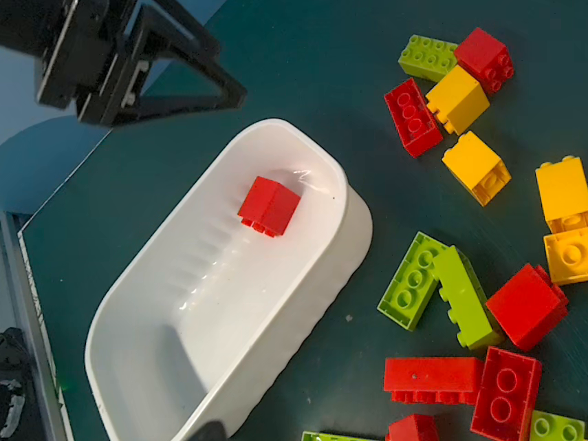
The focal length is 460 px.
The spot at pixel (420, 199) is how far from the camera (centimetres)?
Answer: About 38.0 centimetres
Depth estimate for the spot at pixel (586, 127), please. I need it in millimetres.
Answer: About 304 millimetres
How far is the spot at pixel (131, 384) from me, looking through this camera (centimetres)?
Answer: About 45.2 centimetres
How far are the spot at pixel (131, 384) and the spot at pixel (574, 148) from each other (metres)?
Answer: About 0.401 metres
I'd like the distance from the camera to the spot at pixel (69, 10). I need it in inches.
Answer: About 10.9 inches
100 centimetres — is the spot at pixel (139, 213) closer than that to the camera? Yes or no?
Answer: Yes
